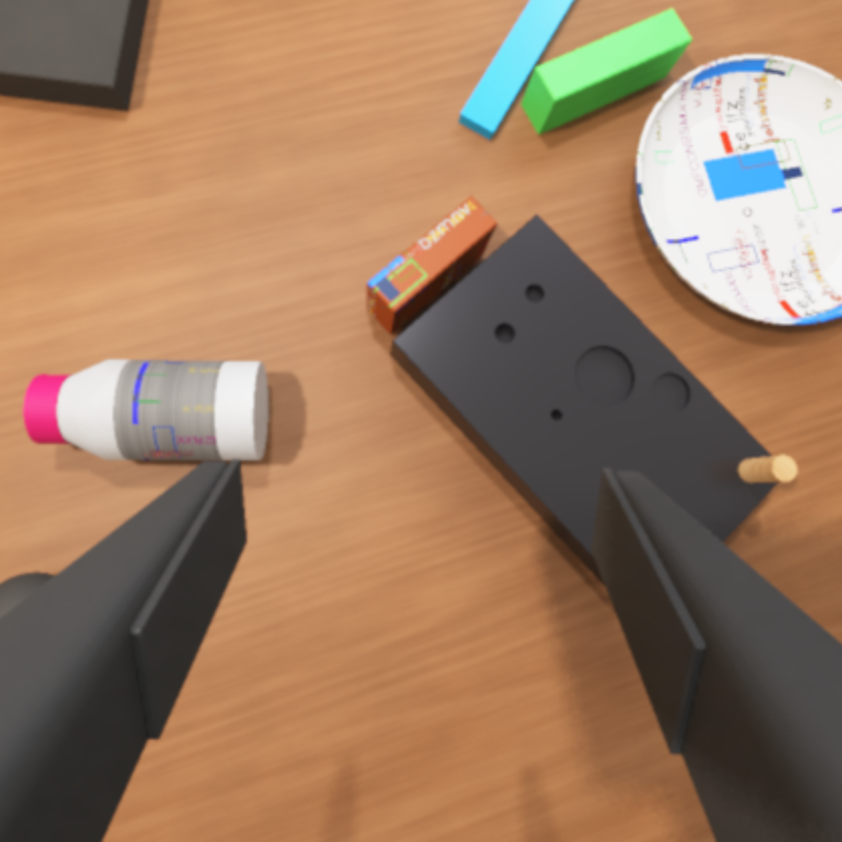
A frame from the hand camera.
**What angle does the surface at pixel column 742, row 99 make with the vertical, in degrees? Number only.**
65

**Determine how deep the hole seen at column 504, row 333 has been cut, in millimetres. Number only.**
8

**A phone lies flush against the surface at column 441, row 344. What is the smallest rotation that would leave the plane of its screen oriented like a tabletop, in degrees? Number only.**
0

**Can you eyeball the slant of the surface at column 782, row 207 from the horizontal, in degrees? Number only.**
0

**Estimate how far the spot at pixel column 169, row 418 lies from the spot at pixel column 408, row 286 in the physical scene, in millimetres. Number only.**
114

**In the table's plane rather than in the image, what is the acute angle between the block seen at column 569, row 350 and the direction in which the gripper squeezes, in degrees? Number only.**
46

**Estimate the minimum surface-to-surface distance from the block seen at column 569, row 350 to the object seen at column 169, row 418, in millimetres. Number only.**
58

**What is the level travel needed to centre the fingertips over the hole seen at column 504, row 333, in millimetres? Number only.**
93

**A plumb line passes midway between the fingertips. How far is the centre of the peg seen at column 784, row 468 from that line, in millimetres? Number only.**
166

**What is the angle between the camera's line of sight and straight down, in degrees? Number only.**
8

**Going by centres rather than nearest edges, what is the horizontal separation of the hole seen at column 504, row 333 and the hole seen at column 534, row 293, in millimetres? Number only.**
24

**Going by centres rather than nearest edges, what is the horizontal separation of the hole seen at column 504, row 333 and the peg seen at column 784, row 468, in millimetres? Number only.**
127

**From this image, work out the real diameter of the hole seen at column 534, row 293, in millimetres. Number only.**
9

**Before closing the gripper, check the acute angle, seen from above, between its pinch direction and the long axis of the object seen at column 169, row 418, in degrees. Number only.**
2

